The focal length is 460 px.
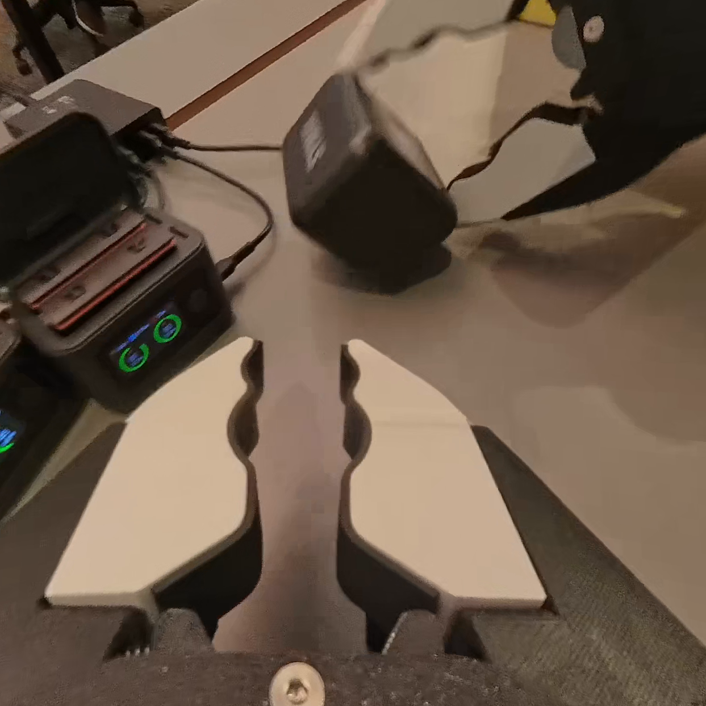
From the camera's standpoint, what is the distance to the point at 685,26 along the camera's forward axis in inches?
5.61

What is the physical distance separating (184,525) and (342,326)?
154 millimetres

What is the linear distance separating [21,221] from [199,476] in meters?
0.16

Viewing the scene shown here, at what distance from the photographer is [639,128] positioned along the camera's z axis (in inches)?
6.76

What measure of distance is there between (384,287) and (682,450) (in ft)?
0.43

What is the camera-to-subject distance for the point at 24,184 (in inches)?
6.51

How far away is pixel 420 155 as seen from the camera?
20.4cm

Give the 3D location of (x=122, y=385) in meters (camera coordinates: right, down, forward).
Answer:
(-0.096, 0.014, 0.178)

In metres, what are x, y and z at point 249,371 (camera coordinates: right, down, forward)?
(-0.027, 0.005, 0.112)

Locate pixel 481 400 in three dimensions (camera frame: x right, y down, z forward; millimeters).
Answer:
(49, 20, 189)

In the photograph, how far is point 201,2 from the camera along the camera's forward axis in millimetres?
475

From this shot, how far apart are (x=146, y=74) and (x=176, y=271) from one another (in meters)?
0.32

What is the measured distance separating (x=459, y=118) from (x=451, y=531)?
299mm

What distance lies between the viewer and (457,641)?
0.207ft

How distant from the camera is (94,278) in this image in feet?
0.54

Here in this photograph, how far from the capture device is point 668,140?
0.562 feet

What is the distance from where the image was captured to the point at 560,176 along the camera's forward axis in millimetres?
191

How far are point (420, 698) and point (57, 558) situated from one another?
0.170 feet
